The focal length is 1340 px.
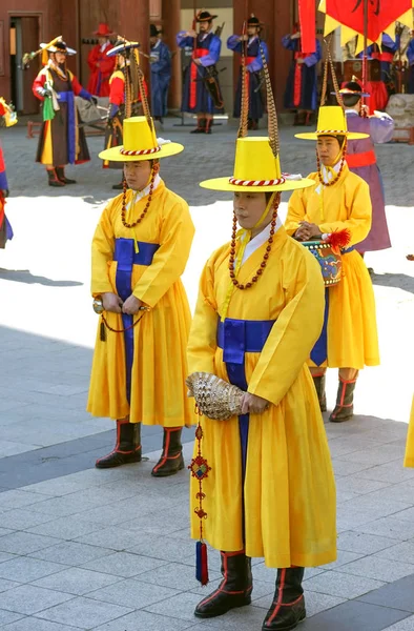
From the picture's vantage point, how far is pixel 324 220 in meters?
7.96

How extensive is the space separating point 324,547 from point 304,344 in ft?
2.50

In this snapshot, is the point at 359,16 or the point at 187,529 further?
the point at 359,16

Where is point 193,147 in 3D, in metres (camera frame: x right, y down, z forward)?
(-0.20, -2.51, 20.11)

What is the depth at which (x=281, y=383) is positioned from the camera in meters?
4.96

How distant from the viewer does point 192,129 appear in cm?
2317

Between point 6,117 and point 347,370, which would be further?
point 6,117

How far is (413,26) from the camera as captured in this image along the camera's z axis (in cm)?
1262

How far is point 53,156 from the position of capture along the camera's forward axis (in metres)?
17.4

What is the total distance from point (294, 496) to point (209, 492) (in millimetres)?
360

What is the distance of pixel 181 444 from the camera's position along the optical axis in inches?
285

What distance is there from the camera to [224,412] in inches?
198

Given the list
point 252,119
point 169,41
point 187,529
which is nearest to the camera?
point 187,529

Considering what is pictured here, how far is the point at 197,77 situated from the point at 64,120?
18.1ft

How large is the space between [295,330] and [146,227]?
2059 mm

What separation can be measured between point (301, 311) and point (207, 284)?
0.46 metres

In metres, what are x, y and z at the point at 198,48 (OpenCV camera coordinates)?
(-0.15, -4.43, 22.34)

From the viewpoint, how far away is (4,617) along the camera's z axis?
5062mm

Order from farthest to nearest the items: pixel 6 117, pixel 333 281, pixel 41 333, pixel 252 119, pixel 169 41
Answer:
pixel 169 41 → pixel 252 119 → pixel 6 117 → pixel 41 333 → pixel 333 281

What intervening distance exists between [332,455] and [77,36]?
63.2 ft

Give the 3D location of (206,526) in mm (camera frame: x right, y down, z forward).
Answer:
(-2, 812, 5172)

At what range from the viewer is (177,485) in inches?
268

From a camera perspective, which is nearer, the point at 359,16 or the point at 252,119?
the point at 359,16
